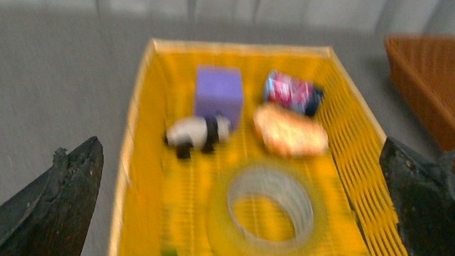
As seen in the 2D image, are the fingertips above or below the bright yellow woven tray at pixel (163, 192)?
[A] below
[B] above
B

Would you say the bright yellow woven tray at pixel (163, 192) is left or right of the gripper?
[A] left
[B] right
A

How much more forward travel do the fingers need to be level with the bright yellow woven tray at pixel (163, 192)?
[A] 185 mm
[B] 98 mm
A

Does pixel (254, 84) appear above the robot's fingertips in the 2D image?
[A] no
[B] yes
B

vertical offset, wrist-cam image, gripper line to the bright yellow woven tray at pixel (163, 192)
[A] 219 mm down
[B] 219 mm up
A

